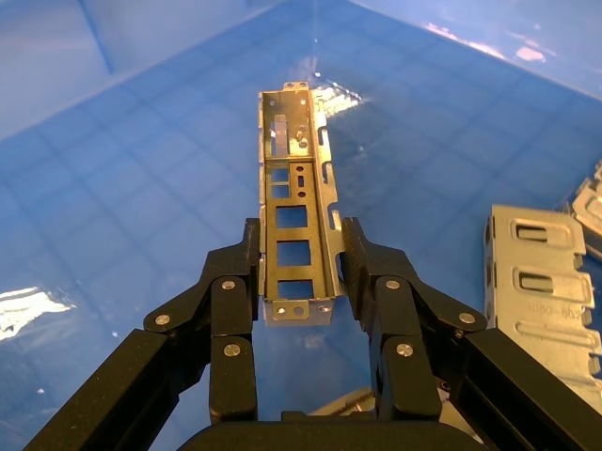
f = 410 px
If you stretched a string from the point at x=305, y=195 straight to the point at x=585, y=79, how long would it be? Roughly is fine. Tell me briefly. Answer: I get 20 cm.
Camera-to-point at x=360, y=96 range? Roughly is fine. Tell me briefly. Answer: That's 26 cm.
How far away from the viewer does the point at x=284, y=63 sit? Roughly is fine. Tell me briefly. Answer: I'd say 28 cm.
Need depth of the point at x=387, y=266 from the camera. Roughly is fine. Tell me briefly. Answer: Roughly 13 cm.
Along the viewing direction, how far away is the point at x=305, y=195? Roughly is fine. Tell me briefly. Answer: Close to 18 cm.
